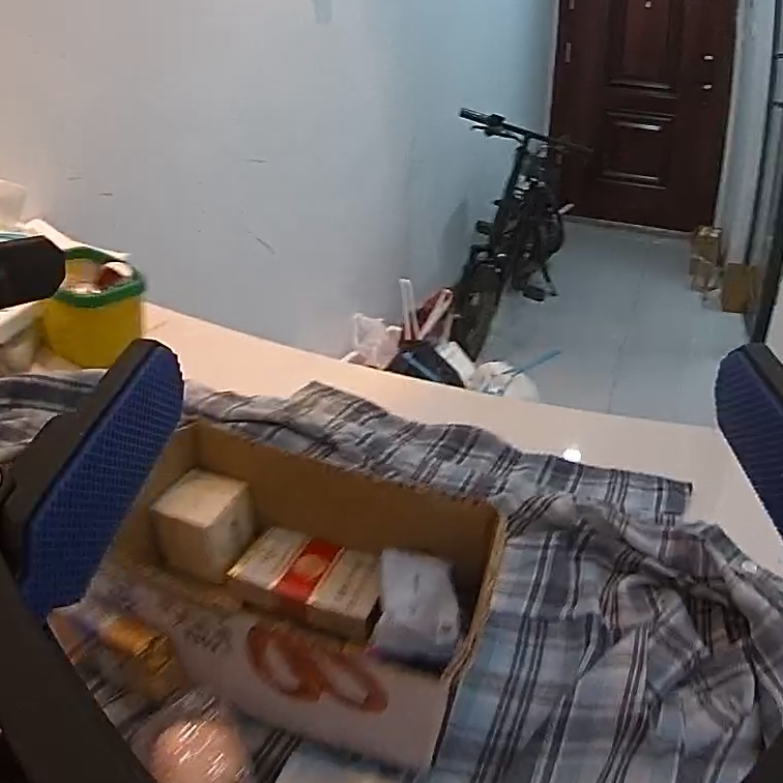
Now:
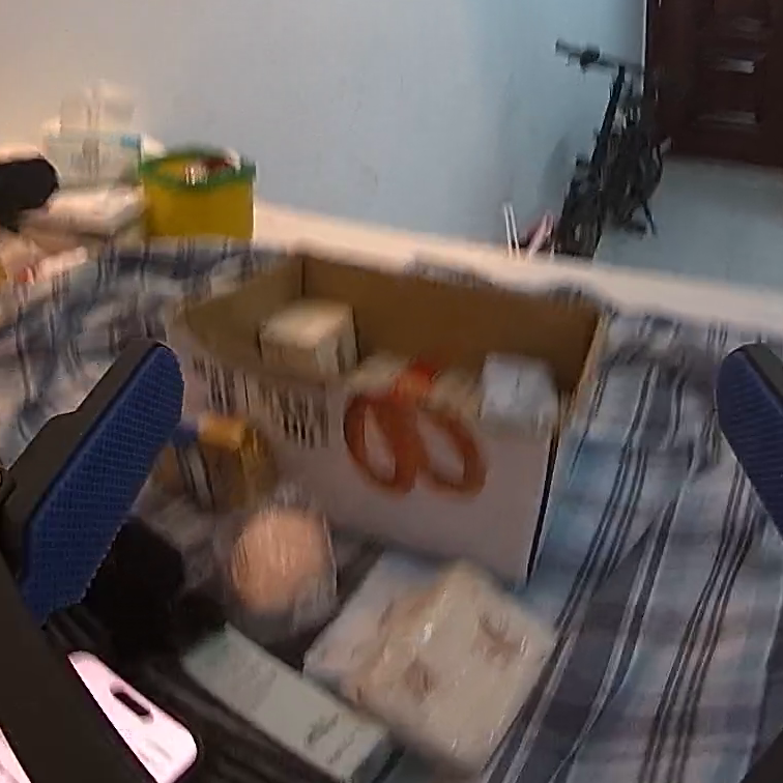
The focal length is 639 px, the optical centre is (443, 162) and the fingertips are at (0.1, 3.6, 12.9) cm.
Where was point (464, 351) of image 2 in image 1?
[362, 537]
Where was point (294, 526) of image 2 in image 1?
[206, 735]
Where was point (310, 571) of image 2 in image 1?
[226, 781]
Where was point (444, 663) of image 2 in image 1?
out of view
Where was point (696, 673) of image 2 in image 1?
out of view
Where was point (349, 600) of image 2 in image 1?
out of view
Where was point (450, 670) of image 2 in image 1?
out of view
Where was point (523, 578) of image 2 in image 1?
[427, 769]
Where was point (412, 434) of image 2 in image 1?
[314, 666]
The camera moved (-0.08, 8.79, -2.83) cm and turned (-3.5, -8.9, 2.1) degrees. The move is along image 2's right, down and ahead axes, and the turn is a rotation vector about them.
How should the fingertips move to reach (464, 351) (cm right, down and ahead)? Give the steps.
Match in image 1: (362, 537)
Lens distortion: too large to triangulate
Estimated depth ≈ 37.9 cm
Right of the camera ≈ 1.3 cm
Down from the camera ≈ 11.6 cm
From the fingertips = (right, down, depth) − fingertips = (1.3, 11.6, 37.9) − (0.1, 3.6, 12.9) = (1.2, 8.0, 25.0) cm
Between the fingers? no
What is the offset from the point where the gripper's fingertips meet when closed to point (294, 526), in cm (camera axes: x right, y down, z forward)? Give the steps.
Match in image 1: (206, 735)
Lens distortion: too large to triangulate
Estimated depth ≈ 23.3 cm
Right of the camera ≈ -6.3 cm
Down from the camera ≈ 15.4 cm
From the fingertips = (right, down, depth) − fingertips = (-6.3, 15.4, 23.3) − (0.1, 3.6, 12.9) = (-6.4, 11.8, 10.4) cm
Between the fingers? no
